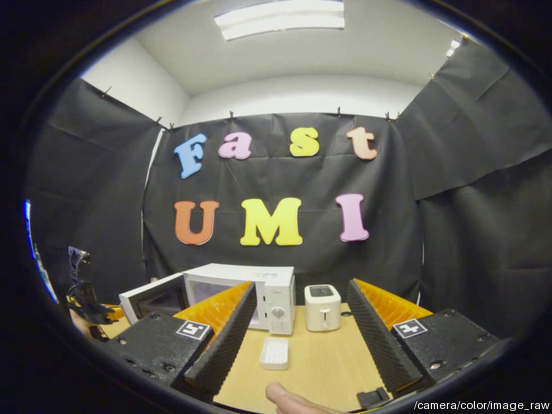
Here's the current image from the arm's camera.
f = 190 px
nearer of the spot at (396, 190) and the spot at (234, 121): spot at (396, 190)
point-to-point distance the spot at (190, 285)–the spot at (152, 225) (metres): 0.788
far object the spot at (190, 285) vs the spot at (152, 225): spot at (152, 225)
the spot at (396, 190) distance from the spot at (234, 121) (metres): 1.310
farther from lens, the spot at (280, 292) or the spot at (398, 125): spot at (398, 125)
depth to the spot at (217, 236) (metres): 1.062
